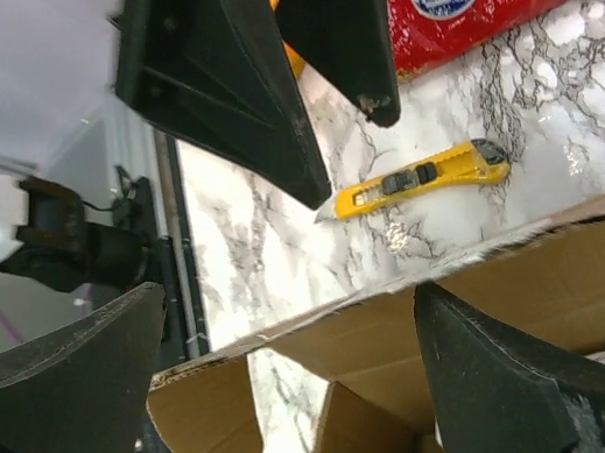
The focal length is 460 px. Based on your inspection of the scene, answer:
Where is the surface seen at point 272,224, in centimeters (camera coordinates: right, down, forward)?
(-2.7, -0.2, 40.7)

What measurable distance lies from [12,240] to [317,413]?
0.279 metres

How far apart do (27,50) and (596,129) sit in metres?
0.628

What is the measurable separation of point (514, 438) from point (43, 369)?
84 millimetres

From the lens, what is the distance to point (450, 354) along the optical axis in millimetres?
112

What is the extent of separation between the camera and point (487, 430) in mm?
89

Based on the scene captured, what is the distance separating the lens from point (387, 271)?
32.9 centimetres

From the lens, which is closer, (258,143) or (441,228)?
(258,143)

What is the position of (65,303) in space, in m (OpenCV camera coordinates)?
(-0.305, 0.099, 0.587)

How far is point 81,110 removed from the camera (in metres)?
0.680

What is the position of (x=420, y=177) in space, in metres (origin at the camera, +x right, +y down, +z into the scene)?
(0.081, -0.034, 0.317)

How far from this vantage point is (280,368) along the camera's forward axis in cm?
36.7

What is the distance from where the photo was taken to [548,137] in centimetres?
28.4

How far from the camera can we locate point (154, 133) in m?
0.558

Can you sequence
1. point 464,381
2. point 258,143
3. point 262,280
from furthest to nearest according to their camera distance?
point 262,280, point 258,143, point 464,381

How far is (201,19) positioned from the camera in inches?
5.70

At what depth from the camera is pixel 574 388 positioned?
0.209 feet

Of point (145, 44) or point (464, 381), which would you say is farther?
point (145, 44)

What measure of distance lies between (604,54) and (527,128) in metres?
0.060

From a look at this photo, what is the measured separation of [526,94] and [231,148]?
0.220 meters

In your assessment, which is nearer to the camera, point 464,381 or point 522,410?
point 522,410

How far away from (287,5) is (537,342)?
0.583ft

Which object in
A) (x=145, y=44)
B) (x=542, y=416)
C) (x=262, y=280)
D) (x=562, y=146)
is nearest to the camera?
(x=542, y=416)
